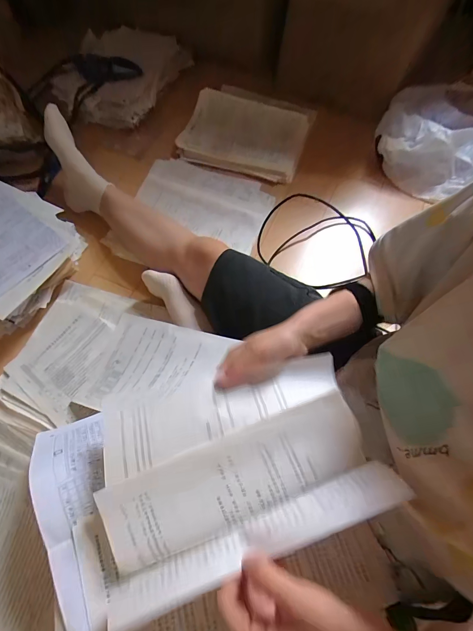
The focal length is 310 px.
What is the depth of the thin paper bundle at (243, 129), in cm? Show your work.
Endpoints: (190, 118), (301, 154)
Physical size ≈ 30.0 cm
Size in pixels = sqrt((301 - 190)^2 + (154 - 118)^2) = 117 px
Depth = focal length * physical size / size in pixels = 310 * 30.0 / 117 = 79.5 cm
